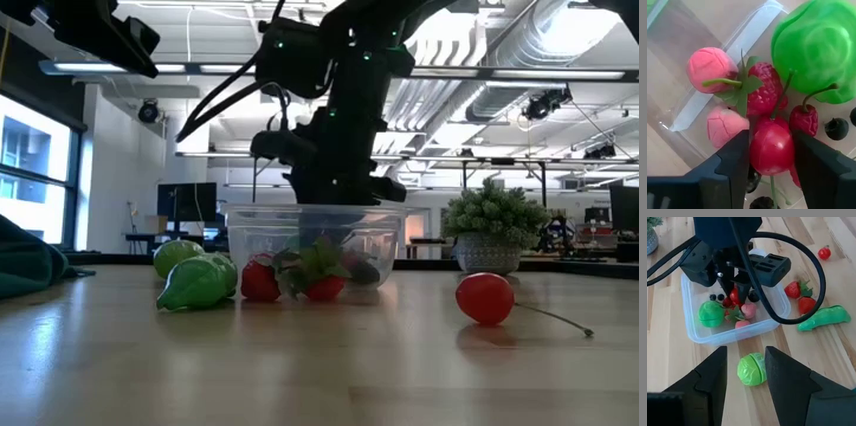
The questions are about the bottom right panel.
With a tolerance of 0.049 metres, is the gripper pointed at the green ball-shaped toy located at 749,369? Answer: Nope.
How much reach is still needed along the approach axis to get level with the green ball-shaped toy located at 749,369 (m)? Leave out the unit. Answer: 0.152
